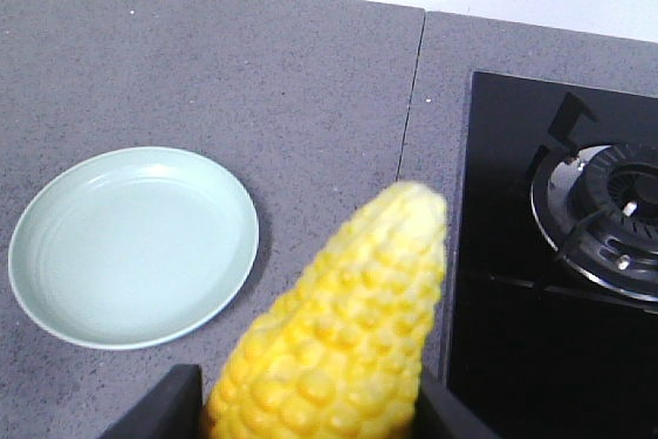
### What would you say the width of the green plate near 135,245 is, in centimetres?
19.7cm

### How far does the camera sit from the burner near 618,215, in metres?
0.479m

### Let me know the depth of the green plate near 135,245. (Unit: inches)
19.2in

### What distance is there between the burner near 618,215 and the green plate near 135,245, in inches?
15.7in

